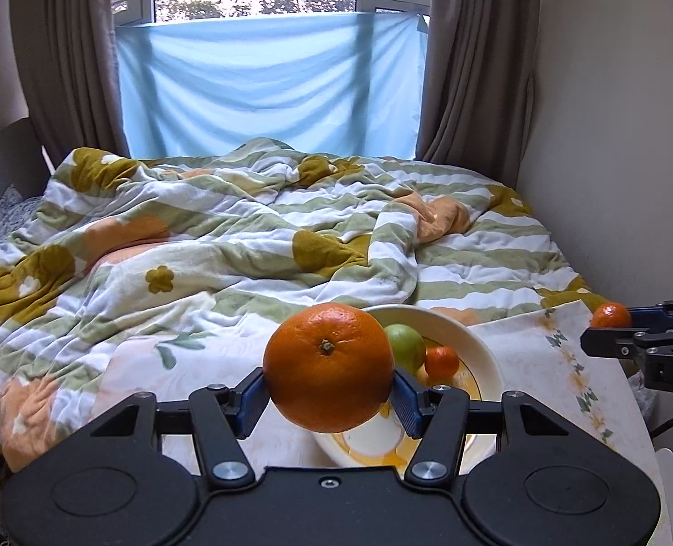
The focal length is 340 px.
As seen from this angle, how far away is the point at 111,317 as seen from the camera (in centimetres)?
57.6

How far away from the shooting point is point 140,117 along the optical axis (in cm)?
119.5

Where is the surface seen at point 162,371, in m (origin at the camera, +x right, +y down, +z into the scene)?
(-0.186, 0.102, 0.315)

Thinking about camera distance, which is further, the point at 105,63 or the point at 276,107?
the point at 276,107

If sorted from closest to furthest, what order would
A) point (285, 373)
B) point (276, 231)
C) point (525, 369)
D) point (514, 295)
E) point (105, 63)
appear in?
1. point (285, 373)
2. point (525, 369)
3. point (514, 295)
4. point (276, 231)
5. point (105, 63)

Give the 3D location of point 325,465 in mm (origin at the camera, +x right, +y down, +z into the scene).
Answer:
(-9, 164, 254)

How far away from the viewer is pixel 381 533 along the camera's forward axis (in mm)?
43

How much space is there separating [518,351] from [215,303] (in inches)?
21.42

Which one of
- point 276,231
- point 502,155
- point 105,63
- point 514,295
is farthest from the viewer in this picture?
point 502,155

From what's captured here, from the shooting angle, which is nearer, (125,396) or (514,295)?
(125,396)

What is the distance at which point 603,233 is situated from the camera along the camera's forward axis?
0.783 metres

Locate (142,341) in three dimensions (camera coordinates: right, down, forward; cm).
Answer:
(-23.0, 7.8, 34.7)

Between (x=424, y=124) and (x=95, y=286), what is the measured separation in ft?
4.218

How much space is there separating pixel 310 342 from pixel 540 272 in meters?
0.838

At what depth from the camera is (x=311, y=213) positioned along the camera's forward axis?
0.908 meters

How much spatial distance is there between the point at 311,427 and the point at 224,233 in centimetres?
72.7

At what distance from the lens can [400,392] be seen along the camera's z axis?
11.5cm

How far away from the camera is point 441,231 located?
84.7 cm

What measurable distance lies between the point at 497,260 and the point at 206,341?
711mm

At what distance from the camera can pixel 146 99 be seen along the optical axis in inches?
45.61

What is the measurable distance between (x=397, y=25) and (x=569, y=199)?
94.0 centimetres

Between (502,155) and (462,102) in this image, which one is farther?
(502,155)

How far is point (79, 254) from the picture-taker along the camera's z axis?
0.677m
